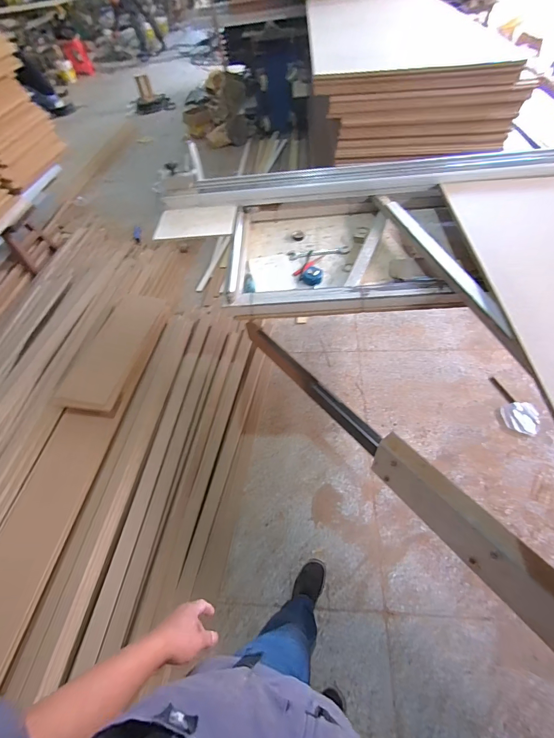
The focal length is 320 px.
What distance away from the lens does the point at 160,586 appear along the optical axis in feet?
3.668

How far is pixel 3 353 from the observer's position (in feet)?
5.438

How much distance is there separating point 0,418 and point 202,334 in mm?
940

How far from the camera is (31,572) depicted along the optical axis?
107.6 centimetres

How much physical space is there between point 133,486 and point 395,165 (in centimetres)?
157.5

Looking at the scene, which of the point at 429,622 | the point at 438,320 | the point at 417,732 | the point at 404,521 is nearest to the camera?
the point at 417,732

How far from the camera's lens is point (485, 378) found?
63.55 inches

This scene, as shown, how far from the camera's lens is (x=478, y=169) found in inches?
45.71

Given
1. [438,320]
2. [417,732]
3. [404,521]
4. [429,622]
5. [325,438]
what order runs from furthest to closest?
1. [438,320]
2. [325,438]
3. [404,521]
4. [429,622]
5. [417,732]

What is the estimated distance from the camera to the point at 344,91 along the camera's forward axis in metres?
1.421

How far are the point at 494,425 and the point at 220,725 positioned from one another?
5.256ft

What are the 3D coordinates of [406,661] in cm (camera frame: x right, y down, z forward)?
(41.5, 93.5, 103.4)

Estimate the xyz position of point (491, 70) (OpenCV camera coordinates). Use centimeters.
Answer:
(89.1, -124.2, 134.4)

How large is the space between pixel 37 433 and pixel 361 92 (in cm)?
202.6

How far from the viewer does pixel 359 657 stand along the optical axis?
3.470ft

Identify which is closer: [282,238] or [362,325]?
[282,238]

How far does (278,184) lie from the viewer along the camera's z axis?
1229 millimetres

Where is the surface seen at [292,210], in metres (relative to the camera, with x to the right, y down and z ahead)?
(0.060, -0.624, 1.271)

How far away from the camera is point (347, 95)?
1432 mm

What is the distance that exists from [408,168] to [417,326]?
0.843 metres

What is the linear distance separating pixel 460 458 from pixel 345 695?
951 millimetres

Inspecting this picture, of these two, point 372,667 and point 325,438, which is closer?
point 372,667

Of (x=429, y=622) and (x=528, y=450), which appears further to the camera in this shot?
(x=528, y=450)
